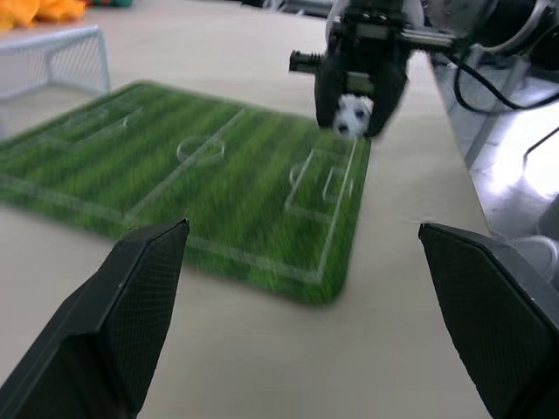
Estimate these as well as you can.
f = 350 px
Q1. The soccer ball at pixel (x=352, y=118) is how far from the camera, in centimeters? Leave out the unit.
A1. 19.2

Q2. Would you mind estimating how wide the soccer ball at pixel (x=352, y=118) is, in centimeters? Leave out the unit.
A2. 1.9

